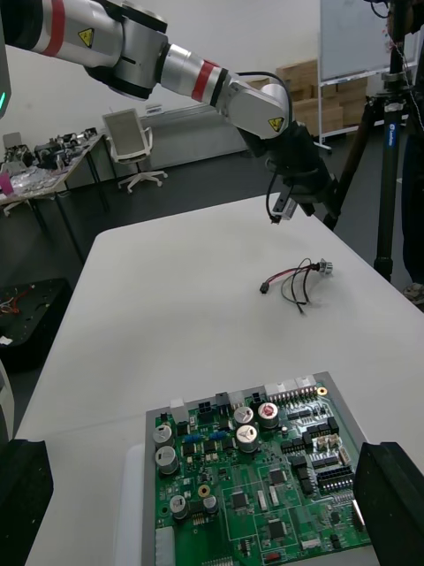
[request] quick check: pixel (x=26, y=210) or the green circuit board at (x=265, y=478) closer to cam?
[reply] the green circuit board at (x=265, y=478)
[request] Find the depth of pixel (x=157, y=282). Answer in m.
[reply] Roughly 0.88 m.
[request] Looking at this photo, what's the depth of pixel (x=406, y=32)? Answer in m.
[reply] 0.85 m from the camera.
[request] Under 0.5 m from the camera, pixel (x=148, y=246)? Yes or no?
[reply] no
